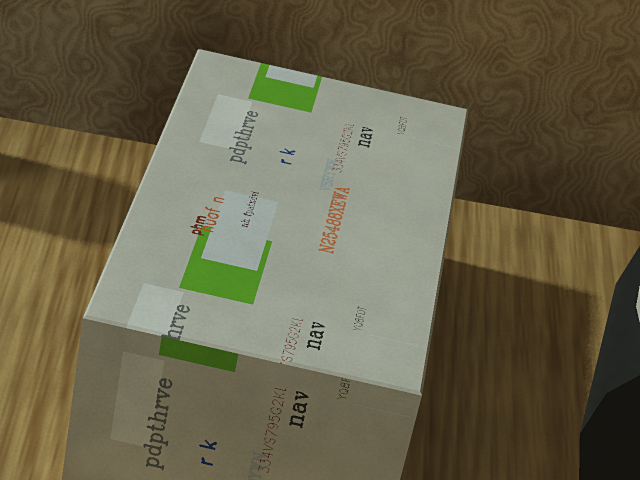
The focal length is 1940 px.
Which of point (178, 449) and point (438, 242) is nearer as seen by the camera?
point (178, 449)

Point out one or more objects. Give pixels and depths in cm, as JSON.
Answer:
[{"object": "box", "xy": [269, 285], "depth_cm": 57.8}]

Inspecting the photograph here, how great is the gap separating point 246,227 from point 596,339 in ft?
0.524

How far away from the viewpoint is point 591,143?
819 mm

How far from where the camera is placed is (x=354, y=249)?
601mm

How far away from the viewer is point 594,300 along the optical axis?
716 millimetres

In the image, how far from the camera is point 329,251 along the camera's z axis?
0.598m

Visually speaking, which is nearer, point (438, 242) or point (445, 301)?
point (438, 242)

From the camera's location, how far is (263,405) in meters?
0.558

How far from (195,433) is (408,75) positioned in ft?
0.916

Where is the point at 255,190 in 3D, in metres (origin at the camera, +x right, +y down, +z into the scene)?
(-0.021, -0.016, 0.619)

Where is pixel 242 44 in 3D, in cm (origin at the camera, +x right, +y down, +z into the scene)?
(-3.2, -8.1, 80.2)

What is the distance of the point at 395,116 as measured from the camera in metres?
0.673

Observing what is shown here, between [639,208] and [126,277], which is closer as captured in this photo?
[126,277]

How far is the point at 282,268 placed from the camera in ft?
1.922

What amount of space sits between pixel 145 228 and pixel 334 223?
0.061 meters

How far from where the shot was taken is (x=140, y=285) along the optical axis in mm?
566

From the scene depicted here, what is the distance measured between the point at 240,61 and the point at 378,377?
0.578ft
